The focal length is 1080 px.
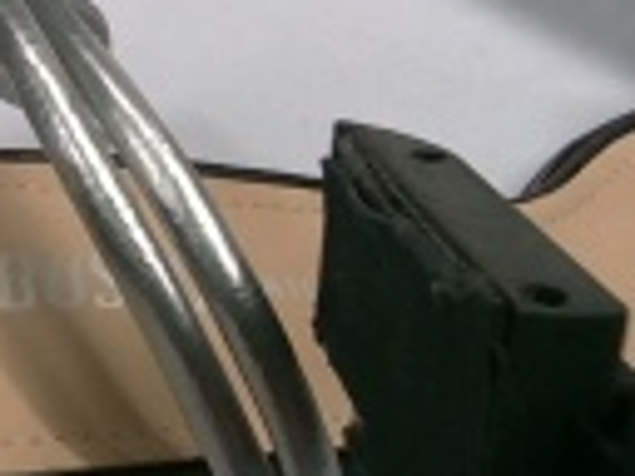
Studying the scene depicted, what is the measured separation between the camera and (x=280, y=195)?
15.7 centimetres

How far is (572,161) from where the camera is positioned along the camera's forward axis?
8.16 inches

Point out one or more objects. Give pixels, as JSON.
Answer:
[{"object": "silver metal ankle ring", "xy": [151, 245]}]

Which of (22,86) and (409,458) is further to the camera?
(22,86)

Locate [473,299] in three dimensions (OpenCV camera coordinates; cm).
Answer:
(1.0, 0.4, 8.0)

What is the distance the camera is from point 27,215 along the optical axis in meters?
0.140

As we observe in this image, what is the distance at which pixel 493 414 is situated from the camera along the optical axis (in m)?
0.078

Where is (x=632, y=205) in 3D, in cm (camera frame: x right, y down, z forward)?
(5.1, -0.6, 20.1)

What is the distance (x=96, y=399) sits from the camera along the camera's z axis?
0.127 metres

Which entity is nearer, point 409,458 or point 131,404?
point 409,458

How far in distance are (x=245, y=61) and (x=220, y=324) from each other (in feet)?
0.444

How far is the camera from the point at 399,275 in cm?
9.0

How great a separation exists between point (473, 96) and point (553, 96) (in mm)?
16

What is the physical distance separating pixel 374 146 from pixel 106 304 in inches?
1.88

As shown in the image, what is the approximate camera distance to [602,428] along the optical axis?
0.263 ft

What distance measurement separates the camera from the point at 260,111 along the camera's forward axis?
0.228 m
